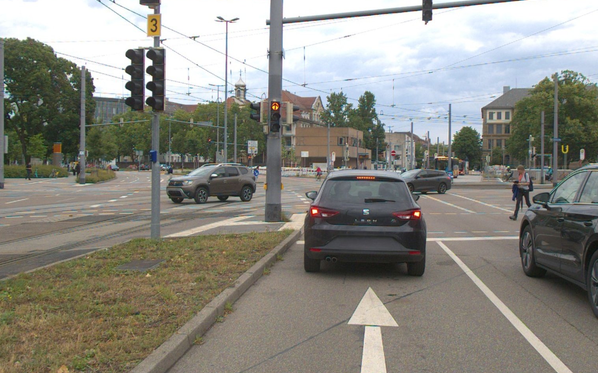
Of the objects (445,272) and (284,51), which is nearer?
(445,272)

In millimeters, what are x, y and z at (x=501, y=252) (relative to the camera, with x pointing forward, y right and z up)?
(11741, 3749, -1166)

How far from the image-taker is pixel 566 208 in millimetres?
7953

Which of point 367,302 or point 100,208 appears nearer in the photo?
point 367,302

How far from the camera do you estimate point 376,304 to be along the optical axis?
6.98 m

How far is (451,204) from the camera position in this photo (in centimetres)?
2777

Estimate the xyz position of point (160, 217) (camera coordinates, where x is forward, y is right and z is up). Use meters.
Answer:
(19.21, -4.15, -0.89)

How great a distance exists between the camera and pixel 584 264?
23.6 ft

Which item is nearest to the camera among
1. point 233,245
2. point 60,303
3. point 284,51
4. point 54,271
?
point 60,303

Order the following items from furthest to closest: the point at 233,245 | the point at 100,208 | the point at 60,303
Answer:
the point at 100,208, the point at 233,245, the point at 60,303

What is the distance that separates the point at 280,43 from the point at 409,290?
1080 cm

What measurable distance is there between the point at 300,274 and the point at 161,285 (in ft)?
7.58

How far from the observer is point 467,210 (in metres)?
24.4

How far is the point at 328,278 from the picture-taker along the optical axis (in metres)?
8.61

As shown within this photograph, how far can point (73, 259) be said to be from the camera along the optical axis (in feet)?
32.1

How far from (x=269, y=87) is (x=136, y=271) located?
31.9 feet

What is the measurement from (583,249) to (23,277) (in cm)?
682

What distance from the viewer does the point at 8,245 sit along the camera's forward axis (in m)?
12.5

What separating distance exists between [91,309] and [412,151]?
63.9 meters

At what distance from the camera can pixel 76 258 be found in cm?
983

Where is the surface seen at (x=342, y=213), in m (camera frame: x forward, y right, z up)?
(8.51, 0.58, -0.34)

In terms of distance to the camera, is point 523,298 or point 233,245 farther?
point 233,245

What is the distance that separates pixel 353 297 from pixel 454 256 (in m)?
4.11
